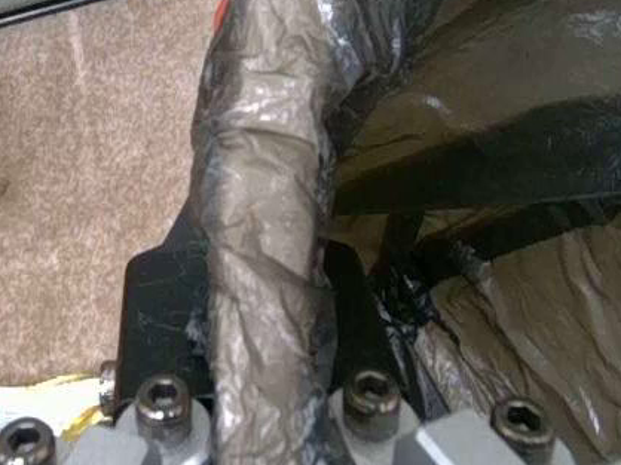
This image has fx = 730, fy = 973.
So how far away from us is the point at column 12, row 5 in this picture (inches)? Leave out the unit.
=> 32.5
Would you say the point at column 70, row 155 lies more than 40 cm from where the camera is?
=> yes
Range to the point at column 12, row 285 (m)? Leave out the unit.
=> 0.665
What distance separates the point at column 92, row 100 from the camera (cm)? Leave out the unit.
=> 78.1
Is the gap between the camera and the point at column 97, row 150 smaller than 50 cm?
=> no
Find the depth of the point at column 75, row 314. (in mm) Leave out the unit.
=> 656
